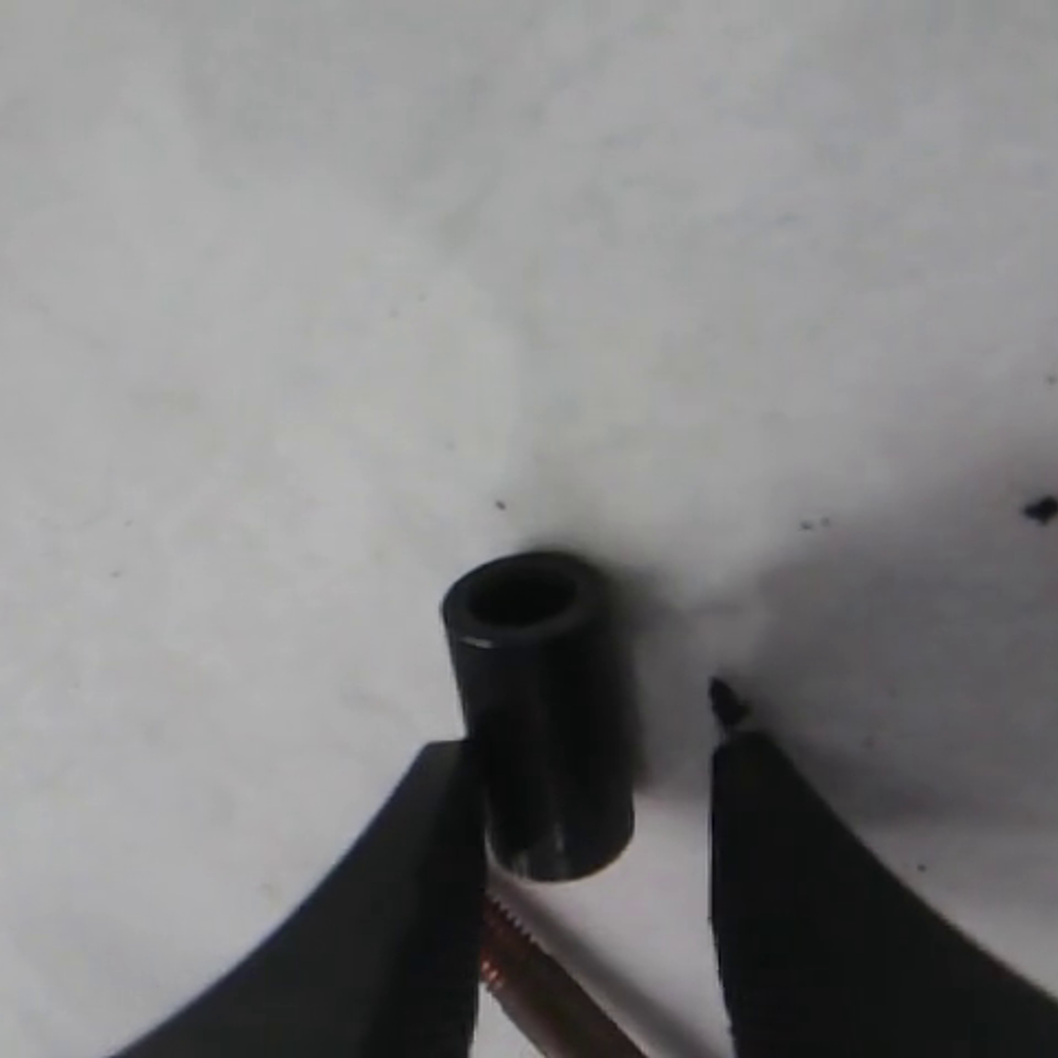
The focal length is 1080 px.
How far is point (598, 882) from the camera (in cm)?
14.3
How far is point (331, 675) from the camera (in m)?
0.154
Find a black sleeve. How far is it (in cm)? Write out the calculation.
Location: (538, 695)
Opposite edges: (519, 553), (585, 875)
Apparent size = sqrt((585 - 519)^2 + (875 - 553)^2) = 329 px
True size: about 3.6 cm
Distance from the camera = focal length * true size / apparent size = 1080 * 3.6 / 329 = 11.8 cm
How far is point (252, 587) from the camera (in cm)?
15.5
